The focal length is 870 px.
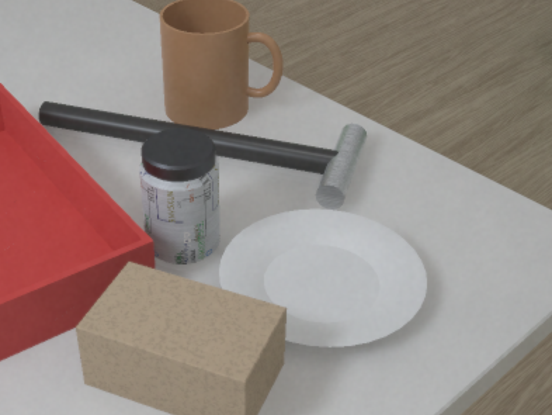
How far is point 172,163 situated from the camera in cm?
67.1

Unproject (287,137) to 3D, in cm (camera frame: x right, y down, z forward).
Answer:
(1.1, -7.2, 89.4)

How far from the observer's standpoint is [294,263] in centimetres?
72.9

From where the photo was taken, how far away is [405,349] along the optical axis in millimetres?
660

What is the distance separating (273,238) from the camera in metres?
0.74

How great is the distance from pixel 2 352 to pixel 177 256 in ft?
0.53

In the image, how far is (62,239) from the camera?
0.75 m

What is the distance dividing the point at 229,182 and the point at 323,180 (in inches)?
3.72

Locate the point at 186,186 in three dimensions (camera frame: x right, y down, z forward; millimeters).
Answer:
(-71, -16, 678)

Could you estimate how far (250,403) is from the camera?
577 mm

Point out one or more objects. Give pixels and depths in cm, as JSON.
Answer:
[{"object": "box", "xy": [183, 348], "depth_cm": 57.3}, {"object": "mug", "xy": [209, 61], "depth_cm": 85.3}, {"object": "hammer", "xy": [229, 145], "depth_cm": 84.2}]

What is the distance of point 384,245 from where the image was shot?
0.74 meters

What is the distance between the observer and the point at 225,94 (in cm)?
88.2
